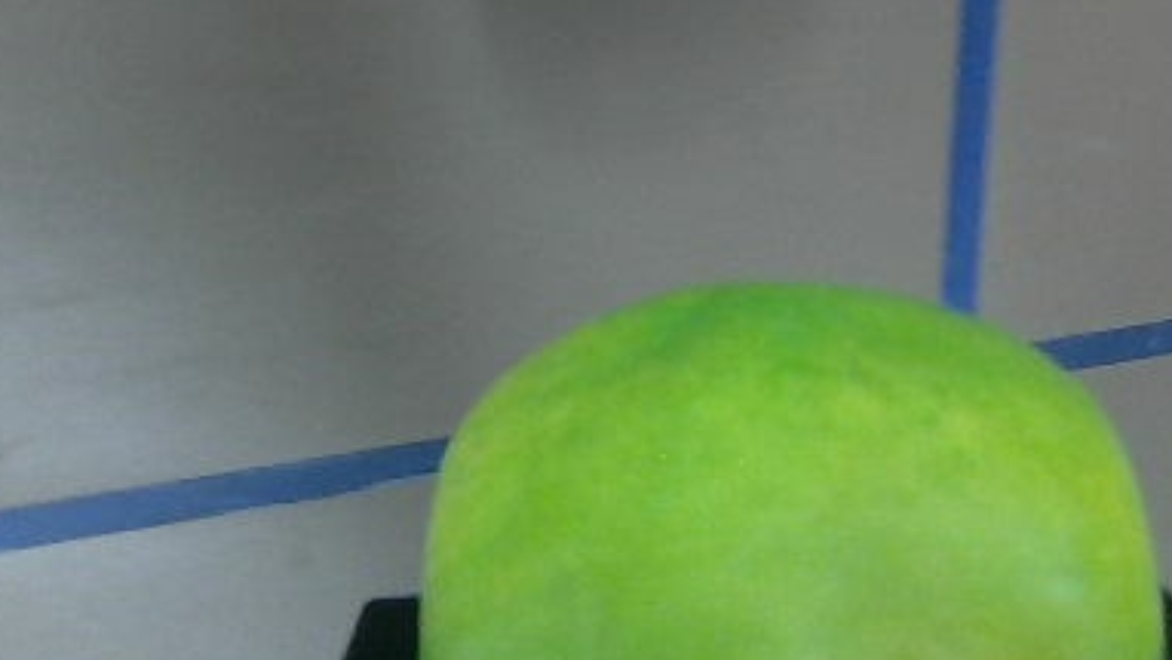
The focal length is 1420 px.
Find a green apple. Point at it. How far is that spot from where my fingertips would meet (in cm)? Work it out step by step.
Where the fingertips would meet: pixel (759, 651), depth ~ 16.0 cm
Green apple: pixel (796, 581), depth ~ 12.9 cm
Forward = object depth - fingertip depth = 12.9 - 16.0 = -3.1 cm
Right of the fingertips ~ 0.1 cm
Down from the fingertips ~ -1.7 cm
Distance = sqrt(forward**2 + right**2 + down**2) = sqrt((-3.1)**2 + 0.1**2 + (-1.7)**2) = 3.5 cm
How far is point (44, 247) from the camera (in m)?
0.284
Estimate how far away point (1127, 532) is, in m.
0.141
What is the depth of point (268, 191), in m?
0.293
